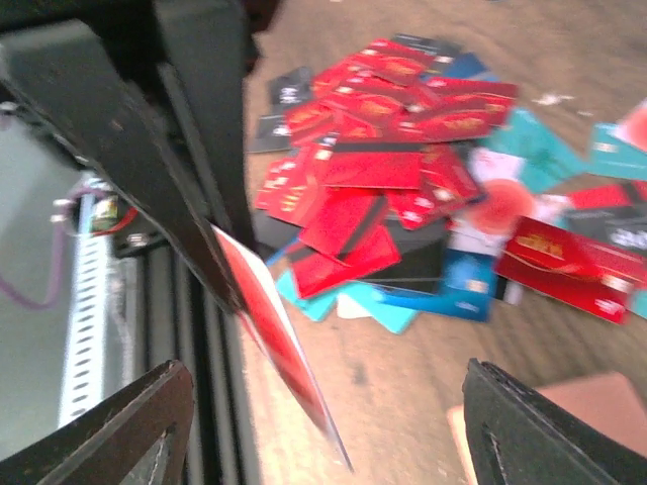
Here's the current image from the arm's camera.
the blue card at (551, 164) left-right relation to gripper ... right
forward gap from fingertips along the gripper's pointing direction to the blue card at (551, 164) (meters) ... 0.251
